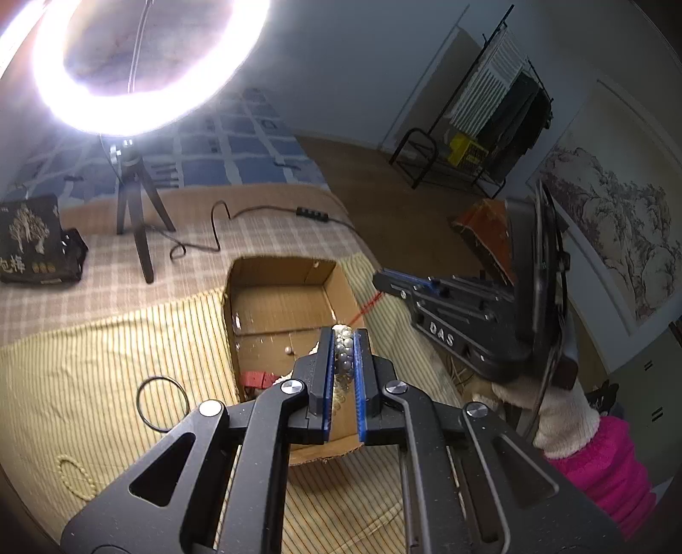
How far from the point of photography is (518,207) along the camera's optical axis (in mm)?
112

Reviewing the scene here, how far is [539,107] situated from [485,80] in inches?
24.85

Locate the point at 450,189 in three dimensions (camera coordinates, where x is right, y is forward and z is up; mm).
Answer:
(988, 2174, 713)

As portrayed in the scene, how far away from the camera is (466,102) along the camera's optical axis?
1.431m

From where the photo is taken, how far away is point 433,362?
432 mm

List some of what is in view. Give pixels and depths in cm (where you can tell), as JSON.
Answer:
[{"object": "white pearl necklace", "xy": [343, 354]}, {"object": "small bead bracelet", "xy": [73, 473]}, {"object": "open cardboard box", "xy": [273, 272], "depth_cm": 37.6}, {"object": "dark ring bangle", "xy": [163, 404]}]

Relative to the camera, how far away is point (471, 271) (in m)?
1.400

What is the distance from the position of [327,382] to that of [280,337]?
0.927 ft

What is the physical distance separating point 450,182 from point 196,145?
2348mm

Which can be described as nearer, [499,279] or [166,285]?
[166,285]

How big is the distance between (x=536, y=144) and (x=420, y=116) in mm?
1706

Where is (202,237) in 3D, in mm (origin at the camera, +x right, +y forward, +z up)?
(-239, 406, 54)

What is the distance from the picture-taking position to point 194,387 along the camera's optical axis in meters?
0.258

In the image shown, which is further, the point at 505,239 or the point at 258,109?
the point at 505,239

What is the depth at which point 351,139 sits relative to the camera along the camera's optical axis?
190.3 centimetres

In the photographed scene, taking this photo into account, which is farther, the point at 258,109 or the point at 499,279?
the point at 499,279

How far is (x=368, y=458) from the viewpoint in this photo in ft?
0.924

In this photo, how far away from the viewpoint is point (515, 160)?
1932 mm
